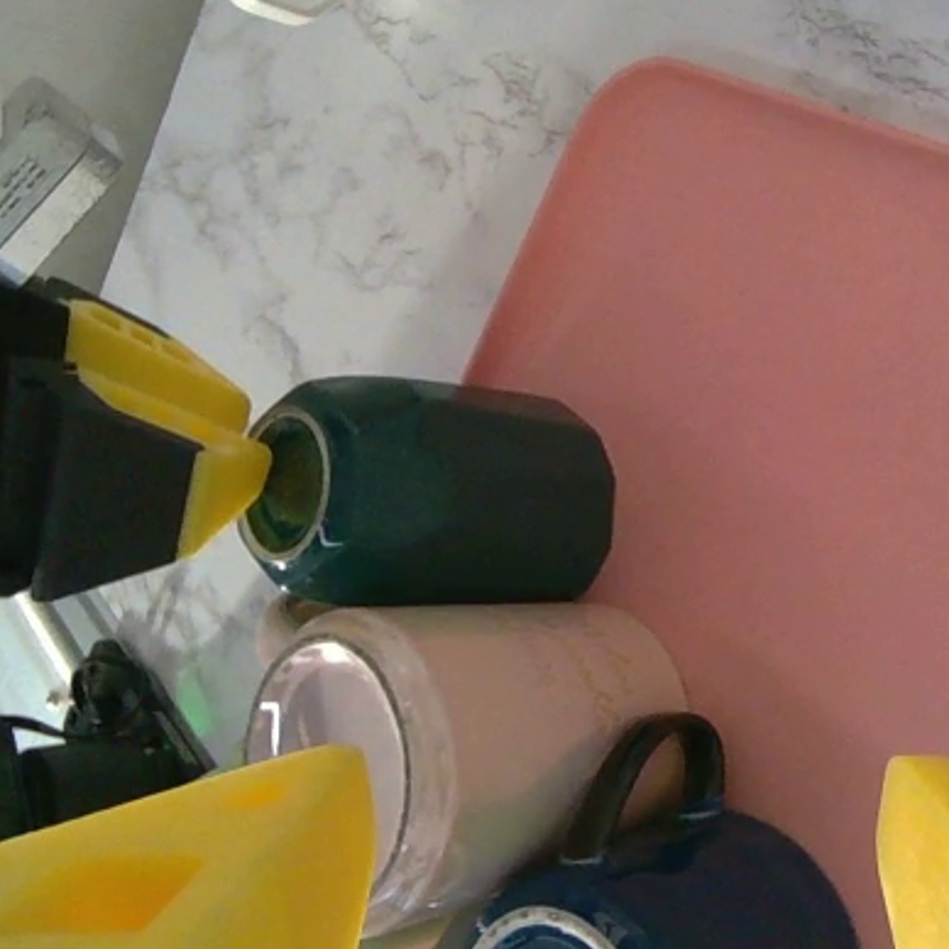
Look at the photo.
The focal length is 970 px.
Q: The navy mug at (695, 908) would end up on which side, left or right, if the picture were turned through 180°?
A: Left.
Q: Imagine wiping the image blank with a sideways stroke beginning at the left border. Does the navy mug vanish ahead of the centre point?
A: No.
